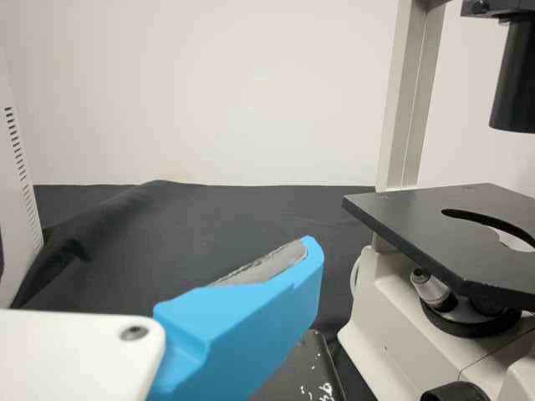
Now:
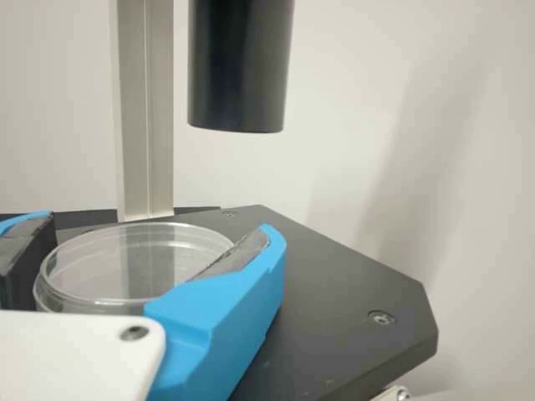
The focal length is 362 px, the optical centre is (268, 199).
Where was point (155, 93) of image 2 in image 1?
[413, 142]
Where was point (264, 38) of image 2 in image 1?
out of view
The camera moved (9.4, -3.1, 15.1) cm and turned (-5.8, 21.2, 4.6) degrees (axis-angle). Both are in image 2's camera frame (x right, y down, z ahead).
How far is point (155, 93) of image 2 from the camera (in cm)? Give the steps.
Same point in image 1: (413, 142)
Lens distortion: small
Without the rotation = (413, 142) rotated by (5.8, -21.2, -4.6) degrees = (267, 103)
Disparity in x = 267 − 155 = 112 px
Pixels from centre = 267 − 268 = -1 px
Depth = (focal length × move right − pixels from centre × move ahead) / disparity = (362 × 9.4 − (-1) × 15.1) / 112 = (3402.8 − (-15.1)) / 112 = 3417.9 / 112 = 30.5 cm
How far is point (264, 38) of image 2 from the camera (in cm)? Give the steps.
Same point in image 1: out of view, so can't triangulate
Estimated depth ≈ 16.2 cm
